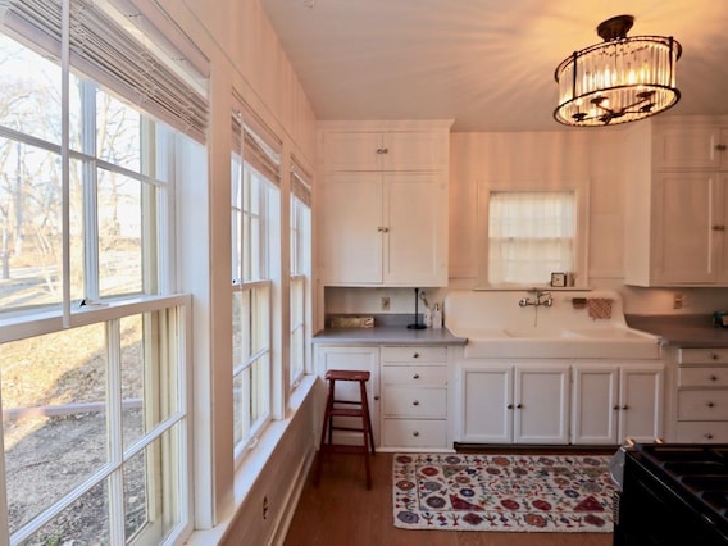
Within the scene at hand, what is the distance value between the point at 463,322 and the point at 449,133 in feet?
5.58

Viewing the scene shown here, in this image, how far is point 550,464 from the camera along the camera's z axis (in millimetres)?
2685

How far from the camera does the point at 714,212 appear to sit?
9.79ft

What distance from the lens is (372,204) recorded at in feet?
10.2

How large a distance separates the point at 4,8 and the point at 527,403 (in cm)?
326

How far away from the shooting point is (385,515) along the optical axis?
216cm

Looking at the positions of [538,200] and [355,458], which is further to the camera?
[538,200]

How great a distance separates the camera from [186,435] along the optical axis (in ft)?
3.85

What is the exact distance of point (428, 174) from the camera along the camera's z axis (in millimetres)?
3088

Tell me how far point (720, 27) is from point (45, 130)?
9.31 ft

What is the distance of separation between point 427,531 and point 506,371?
1305mm

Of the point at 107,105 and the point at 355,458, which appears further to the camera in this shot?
the point at 355,458

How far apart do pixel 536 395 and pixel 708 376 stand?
1313 millimetres

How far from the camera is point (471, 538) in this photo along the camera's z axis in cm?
198

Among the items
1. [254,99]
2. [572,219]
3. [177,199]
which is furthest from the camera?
[572,219]

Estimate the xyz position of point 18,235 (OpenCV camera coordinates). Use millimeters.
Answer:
(-636, -69, 671)

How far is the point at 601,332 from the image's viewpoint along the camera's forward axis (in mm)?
3191

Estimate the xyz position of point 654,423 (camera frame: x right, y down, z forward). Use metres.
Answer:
(2.25, 1.17, 2.81)

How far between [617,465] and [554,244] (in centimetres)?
250

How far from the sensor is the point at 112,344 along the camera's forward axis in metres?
0.89

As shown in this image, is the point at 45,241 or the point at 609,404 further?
the point at 609,404

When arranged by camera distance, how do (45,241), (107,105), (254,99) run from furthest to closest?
(254,99), (107,105), (45,241)

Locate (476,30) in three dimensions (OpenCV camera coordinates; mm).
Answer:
(575, -1243, 1857)
